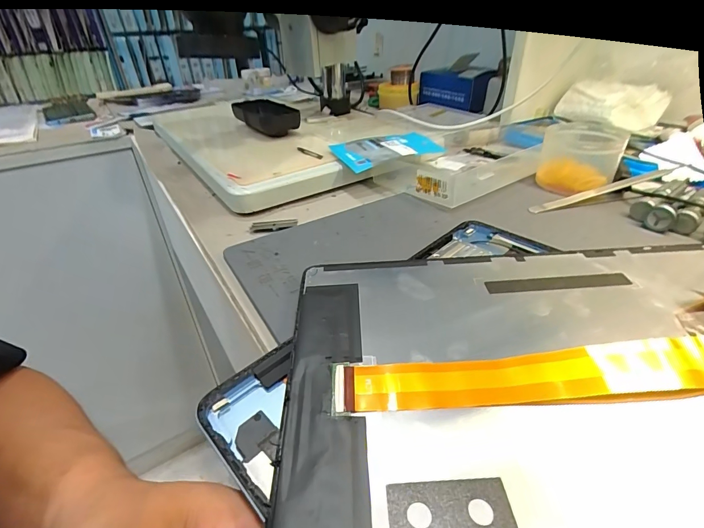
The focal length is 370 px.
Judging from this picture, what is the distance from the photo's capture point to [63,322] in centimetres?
72.2

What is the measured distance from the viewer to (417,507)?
121mm

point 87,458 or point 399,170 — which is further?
point 399,170

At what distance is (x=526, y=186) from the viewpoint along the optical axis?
0.351 metres

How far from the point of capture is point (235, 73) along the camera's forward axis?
1077 mm

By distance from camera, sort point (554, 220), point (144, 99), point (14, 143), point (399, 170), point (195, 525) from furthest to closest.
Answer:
1. point (144, 99)
2. point (14, 143)
3. point (399, 170)
4. point (554, 220)
5. point (195, 525)

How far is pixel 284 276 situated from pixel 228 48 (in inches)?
13.70

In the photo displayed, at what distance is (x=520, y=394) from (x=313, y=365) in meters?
0.089

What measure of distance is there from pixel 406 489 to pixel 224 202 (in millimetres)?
295

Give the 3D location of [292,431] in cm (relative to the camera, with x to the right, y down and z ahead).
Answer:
(-2.3, 6.6, 14.5)

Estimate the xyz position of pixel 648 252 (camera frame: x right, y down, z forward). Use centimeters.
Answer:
(18.7, -0.7, 23.3)

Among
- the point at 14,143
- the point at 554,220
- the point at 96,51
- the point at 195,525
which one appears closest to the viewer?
the point at 195,525

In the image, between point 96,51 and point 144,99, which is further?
point 96,51

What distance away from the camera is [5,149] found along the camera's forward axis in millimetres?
552

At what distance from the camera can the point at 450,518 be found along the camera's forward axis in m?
0.118

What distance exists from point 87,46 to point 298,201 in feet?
3.229

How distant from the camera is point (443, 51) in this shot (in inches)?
26.12

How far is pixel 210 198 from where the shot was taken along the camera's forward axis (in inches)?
14.79

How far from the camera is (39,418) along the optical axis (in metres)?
0.223

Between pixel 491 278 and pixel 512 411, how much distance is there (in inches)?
3.37

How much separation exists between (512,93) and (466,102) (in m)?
0.124

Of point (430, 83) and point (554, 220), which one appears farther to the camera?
point (430, 83)

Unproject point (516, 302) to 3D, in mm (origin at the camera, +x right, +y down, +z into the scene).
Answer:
(90, 21, 201)
